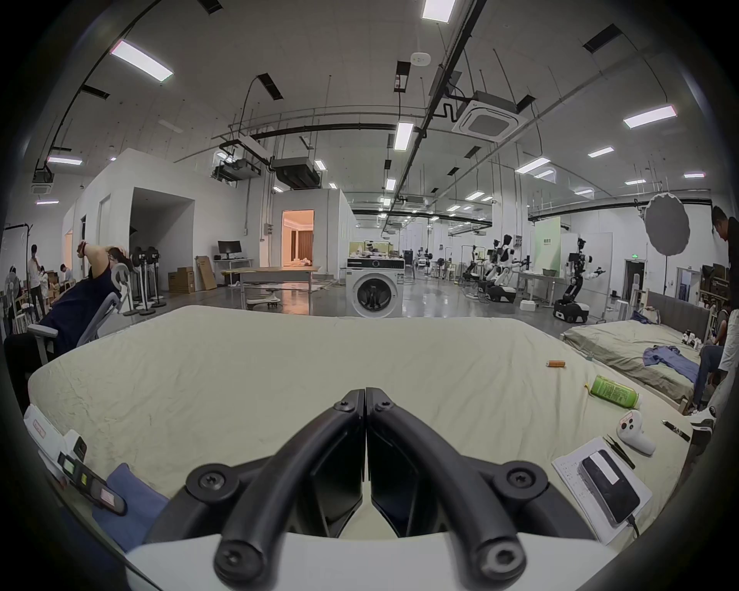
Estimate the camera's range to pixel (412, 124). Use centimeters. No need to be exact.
It's roughly 317 cm from the lens.
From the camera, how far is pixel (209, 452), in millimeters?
The camera is 236 mm from pixel (209, 452).
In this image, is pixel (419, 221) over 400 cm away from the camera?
Yes
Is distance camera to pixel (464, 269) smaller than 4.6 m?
No
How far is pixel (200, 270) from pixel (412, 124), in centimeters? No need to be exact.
Around 574 cm, point to point.
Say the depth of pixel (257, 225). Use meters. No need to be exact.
About 5.98 m.
